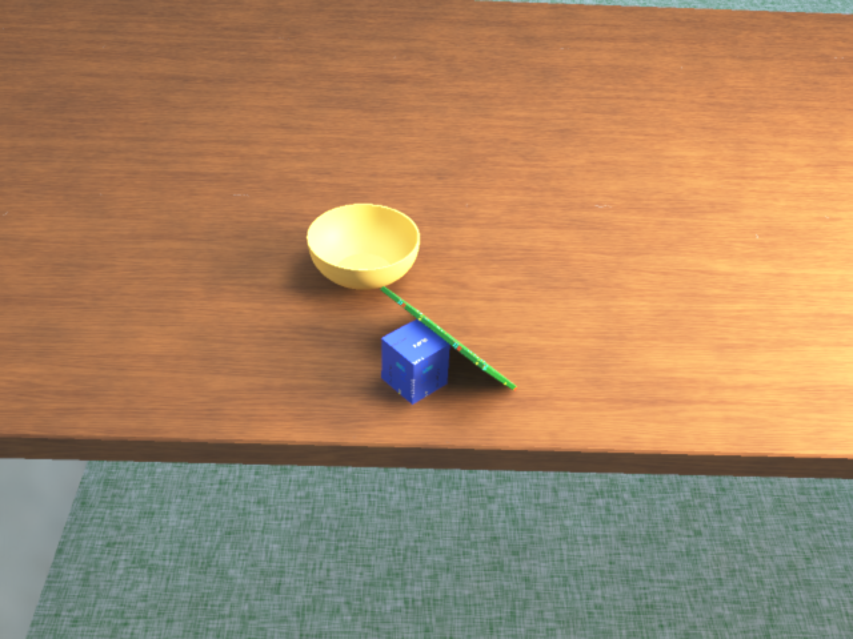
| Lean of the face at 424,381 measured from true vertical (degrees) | 0 |
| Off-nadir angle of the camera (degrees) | 49 |
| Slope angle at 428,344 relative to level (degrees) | 0 |
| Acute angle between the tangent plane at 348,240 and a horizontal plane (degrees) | 46 |
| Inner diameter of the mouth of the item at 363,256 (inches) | 4.1 |
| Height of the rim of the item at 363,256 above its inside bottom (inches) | 1.7 |
